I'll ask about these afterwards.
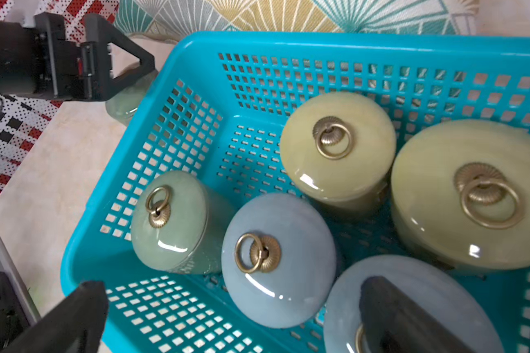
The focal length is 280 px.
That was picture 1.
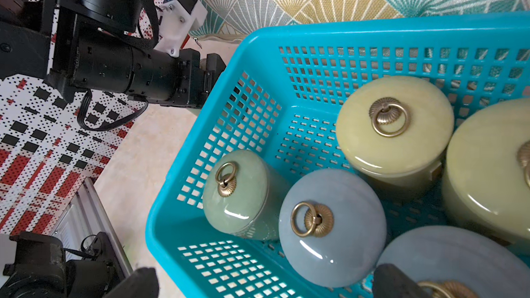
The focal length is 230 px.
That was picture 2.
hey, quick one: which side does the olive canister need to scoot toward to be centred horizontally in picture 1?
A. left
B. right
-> B
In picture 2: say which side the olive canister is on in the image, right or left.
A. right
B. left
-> A
